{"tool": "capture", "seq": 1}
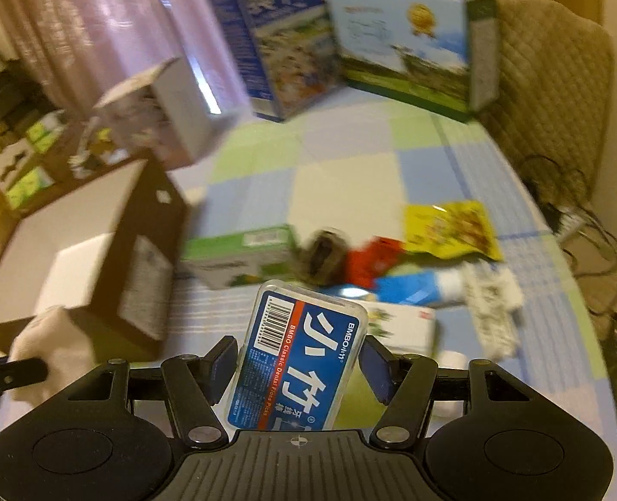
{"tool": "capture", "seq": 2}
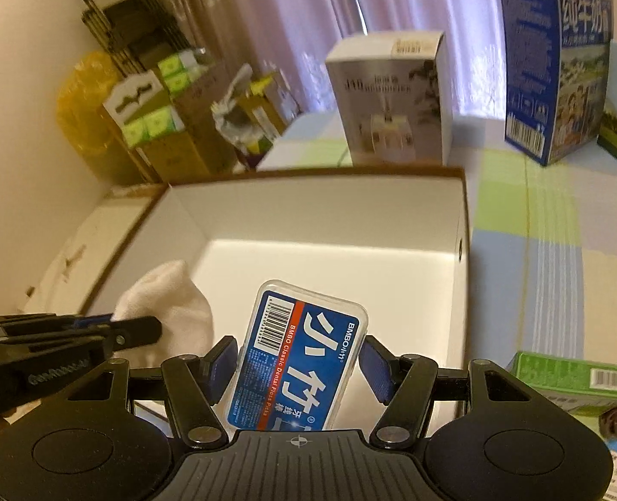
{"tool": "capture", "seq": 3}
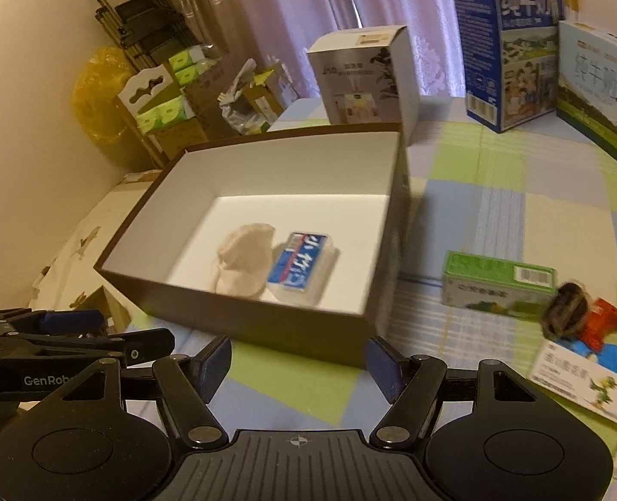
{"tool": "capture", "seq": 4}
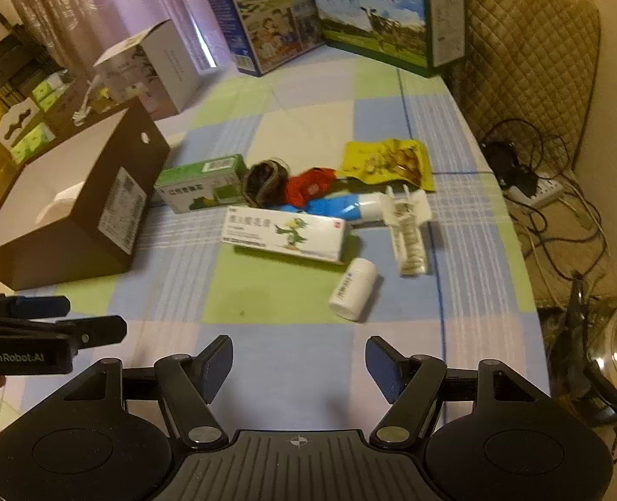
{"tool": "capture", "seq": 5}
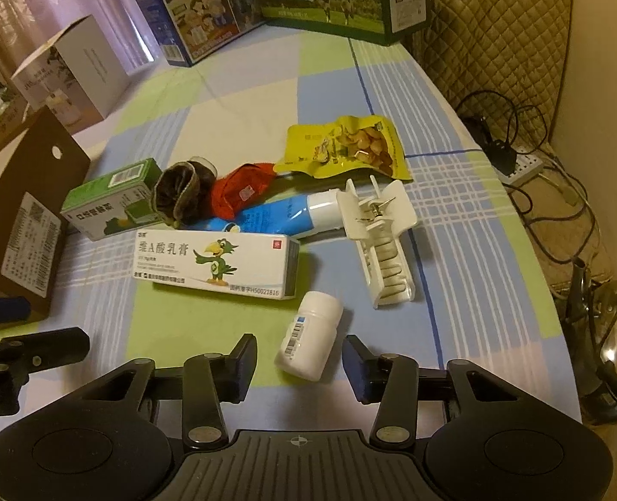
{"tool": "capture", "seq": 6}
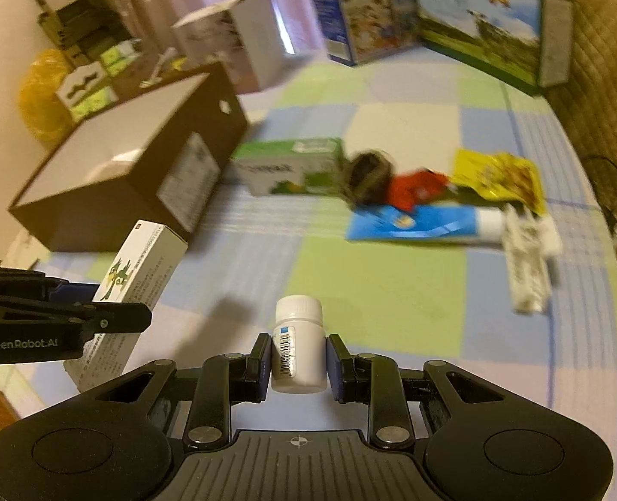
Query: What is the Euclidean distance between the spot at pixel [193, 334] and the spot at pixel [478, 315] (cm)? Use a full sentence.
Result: The distance of the spot at pixel [193, 334] from the spot at pixel [478, 315] is about 23.2 cm.
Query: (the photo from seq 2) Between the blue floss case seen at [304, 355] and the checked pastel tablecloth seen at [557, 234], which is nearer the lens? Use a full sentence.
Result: Out of the checked pastel tablecloth seen at [557, 234] and the blue floss case seen at [304, 355], closest to the camera is the blue floss case.
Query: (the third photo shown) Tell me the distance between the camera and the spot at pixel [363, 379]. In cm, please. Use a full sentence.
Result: The camera depth at the spot at pixel [363, 379] is 28.0 cm.
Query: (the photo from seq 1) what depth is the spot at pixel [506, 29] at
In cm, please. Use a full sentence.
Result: From where the picture was taken, the spot at pixel [506, 29] is about 41.7 cm away.
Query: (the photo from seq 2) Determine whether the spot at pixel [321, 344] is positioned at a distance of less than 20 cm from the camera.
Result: yes
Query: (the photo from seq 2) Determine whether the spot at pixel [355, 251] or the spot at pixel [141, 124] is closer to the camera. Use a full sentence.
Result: Checking the spot at pixel [355, 251] against the spot at pixel [141, 124], the one with less depth is the spot at pixel [355, 251].
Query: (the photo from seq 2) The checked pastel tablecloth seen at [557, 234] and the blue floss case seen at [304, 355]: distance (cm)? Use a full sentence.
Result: Going straight from the checked pastel tablecloth seen at [557, 234] to the blue floss case seen at [304, 355] covers 34.6 cm.
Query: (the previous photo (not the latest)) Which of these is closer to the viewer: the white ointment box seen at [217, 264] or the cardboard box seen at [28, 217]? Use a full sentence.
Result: Of the white ointment box seen at [217, 264] and the cardboard box seen at [28, 217], the lower depth value goes to the white ointment box.
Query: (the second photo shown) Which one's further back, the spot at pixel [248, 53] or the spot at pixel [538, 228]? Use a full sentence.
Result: Comparing the spot at pixel [538, 228] and the spot at pixel [248, 53], the more distant object is the spot at pixel [248, 53].
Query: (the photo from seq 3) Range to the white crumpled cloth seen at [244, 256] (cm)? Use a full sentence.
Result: The white crumpled cloth seen at [244, 256] sits 35.4 cm from the camera.
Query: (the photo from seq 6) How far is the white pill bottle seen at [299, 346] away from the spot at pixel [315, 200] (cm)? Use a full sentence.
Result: distance from the white pill bottle seen at [299, 346] to the spot at pixel [315, 200] is roughly 21.8 cm
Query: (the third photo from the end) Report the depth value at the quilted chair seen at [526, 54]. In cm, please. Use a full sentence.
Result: The camera is separated from the quilted chair seen at [526, 54] by 47.4 cm.
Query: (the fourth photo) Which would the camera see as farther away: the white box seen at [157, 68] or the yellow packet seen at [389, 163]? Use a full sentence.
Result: Comparing the yellow packet seen at [389, 163] and the white box seen at [157, 68], the more distant object is the white box.
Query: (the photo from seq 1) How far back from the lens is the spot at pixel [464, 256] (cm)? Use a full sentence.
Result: The spot at pixel [464, 256] lies at roughly 29.3 cm from the camera.
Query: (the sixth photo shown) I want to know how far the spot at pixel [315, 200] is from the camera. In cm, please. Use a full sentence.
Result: Looking through the camera, the spot at pixel [315, 200] is about 32.4 cm away.
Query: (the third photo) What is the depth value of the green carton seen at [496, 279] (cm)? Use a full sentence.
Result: The estimated depth of the green carton seen at [496, 279] from the camera is 24.9 cm.
